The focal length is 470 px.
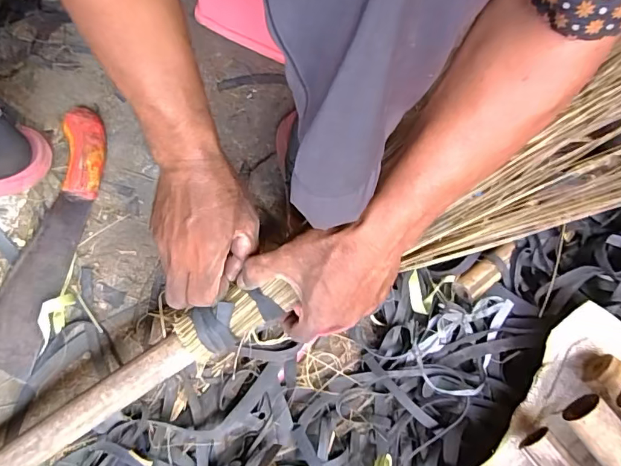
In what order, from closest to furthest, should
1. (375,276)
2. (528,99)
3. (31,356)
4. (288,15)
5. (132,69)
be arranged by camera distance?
1. (288,15)
2. (528,99)
3. (132,69)
4. (375,276)
5. (31,356)

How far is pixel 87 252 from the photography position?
0.558 m

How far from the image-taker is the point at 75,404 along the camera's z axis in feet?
1.382

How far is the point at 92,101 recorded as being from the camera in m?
0.616

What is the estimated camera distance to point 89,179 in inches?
22.39

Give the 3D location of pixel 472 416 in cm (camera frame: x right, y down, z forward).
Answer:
(18.8, 21.4, 55.5)

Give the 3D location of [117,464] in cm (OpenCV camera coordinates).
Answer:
(-20.5, 24.6, 49.8)

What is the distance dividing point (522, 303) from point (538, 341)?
0.048 m

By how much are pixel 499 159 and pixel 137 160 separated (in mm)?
440

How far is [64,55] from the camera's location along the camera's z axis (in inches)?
25.39

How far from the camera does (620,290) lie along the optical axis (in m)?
0.536

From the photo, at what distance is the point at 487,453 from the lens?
1.675 ft

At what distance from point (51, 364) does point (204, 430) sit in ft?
0.591

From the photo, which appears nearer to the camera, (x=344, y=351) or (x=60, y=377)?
(x=60, y=377)

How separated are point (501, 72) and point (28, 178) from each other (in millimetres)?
531

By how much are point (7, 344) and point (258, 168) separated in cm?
33.5

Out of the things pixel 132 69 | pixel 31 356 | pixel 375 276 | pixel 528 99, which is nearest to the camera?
pixel 528 99

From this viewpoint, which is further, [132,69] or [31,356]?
[31,356]

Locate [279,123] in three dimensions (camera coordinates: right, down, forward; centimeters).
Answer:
(-3.9, -13.5, 57.3)

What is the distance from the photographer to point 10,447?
1.356 feet

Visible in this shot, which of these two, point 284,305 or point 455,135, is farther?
point 284,305

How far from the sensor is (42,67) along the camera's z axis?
0.641m

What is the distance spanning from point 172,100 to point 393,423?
1.430ft
